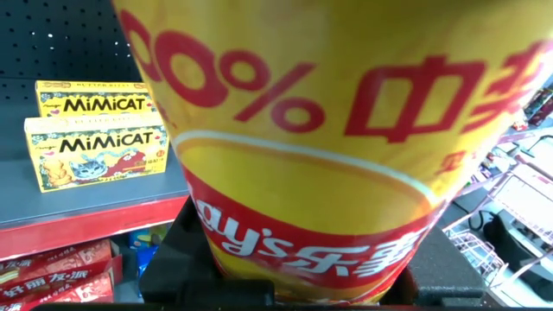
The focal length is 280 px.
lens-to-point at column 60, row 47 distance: 49.8 cm
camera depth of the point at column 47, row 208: 38.3 cm
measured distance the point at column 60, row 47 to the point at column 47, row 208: 29.2 cm
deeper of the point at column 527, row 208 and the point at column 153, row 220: The point at column 527, row 208
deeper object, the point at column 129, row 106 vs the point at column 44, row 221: The point at column 129, row 106
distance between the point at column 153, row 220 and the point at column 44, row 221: 13.5 cm
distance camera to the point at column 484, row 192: 159.0 cm
